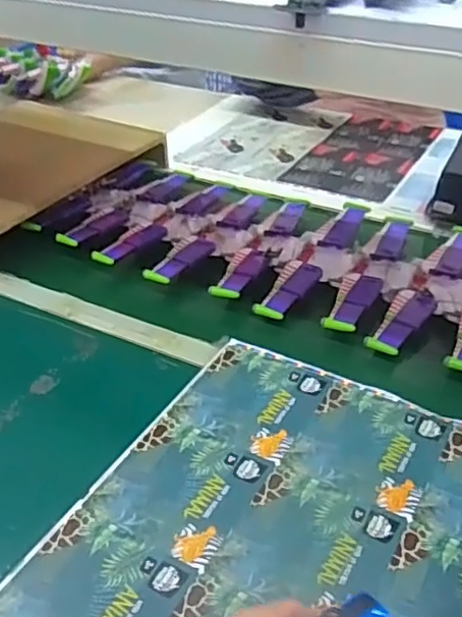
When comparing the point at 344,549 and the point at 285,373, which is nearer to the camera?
the point at 344,549

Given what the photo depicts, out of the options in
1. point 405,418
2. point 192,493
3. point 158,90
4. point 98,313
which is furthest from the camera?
point 158,90

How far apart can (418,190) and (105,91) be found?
85.8 cm

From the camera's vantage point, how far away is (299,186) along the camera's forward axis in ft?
3.750

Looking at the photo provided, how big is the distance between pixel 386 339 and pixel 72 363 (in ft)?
1.252

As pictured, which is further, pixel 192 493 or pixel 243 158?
pixel 243 158

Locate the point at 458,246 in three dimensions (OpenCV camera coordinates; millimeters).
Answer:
(324, -83, 923)

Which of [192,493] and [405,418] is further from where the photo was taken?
[405,418]

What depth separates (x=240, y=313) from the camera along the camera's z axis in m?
0.875

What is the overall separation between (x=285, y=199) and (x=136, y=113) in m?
0.630

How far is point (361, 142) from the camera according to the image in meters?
1.333

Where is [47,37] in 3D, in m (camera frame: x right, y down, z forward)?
(-0.344, -0.495, 1.288)

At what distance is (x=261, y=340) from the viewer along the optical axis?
0.854 m

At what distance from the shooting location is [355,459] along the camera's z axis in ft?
2.059

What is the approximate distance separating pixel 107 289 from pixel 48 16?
0.622 meters

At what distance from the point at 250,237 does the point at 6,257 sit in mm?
356

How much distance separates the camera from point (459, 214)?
101.9cm

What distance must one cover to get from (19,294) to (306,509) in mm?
522

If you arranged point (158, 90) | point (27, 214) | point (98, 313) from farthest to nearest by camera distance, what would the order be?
point (158, 90) → point (27, 214) → point (98, 313)

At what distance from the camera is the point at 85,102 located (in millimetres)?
1560

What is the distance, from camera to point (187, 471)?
2.017 ft

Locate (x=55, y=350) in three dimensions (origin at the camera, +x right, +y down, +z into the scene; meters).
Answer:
(-0.212, 0.053, 0.764)

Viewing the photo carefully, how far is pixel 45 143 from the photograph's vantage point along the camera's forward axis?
43.79 inches
